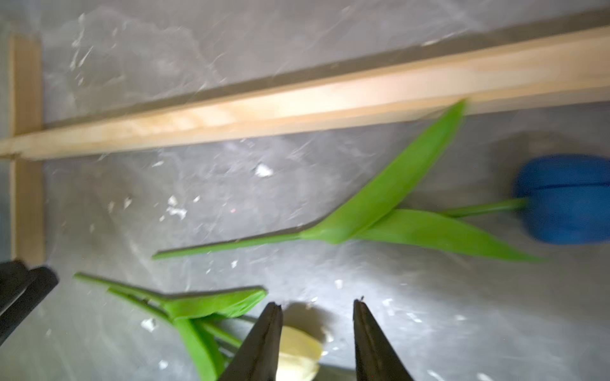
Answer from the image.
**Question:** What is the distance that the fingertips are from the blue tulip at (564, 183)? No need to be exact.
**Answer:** ~0.12m

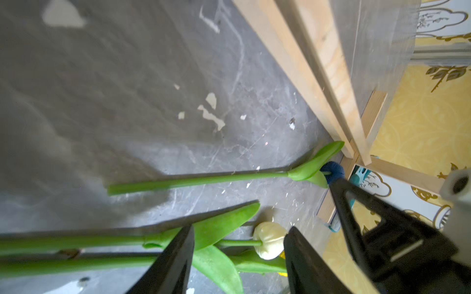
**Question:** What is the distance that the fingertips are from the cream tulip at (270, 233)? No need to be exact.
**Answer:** ~0.10m

